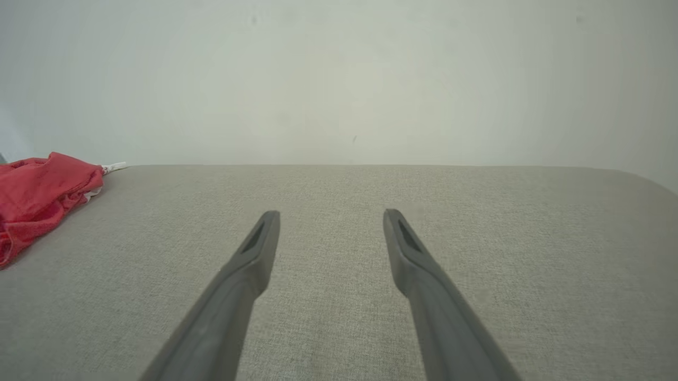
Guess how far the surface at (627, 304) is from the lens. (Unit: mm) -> It's 181 mm away.
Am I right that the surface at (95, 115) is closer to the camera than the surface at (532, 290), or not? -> No
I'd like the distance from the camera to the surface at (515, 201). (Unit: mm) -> That's 302 mm.
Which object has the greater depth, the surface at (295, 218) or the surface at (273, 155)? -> The farther one is the surface at (273, 155).
